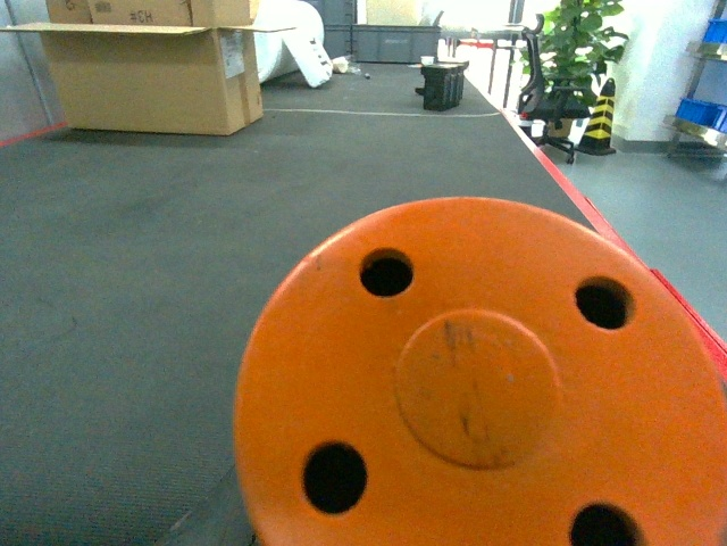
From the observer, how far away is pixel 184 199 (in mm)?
800

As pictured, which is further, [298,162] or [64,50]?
[64,50]

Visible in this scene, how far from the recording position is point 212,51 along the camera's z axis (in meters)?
1.082

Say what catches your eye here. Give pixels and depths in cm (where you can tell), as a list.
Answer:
- metal shelf (694, 127)
- potted plant (574, 46)
- striped cone (600, 113)
- orange cap (476, 386): 6.8 cm

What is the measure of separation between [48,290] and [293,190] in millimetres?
434

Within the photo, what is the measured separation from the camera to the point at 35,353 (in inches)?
17.34

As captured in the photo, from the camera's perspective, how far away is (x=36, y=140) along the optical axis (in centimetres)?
113.8

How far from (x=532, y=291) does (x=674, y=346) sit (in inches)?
0.85

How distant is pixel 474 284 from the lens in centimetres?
7.3

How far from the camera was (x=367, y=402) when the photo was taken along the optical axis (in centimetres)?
7.0

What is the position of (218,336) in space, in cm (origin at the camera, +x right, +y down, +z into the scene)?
(-15.6, 5.4, 46.7)

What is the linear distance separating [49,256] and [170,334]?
0.943ft

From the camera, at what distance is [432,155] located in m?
1.059

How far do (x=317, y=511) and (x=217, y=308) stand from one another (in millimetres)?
473

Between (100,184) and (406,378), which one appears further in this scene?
(100,184)

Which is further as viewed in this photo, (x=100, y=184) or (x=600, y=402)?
(x=100, y=184)

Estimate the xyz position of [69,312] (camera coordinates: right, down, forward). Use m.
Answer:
(-0.333, 0.031, 0.499)

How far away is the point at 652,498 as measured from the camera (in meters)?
0.061
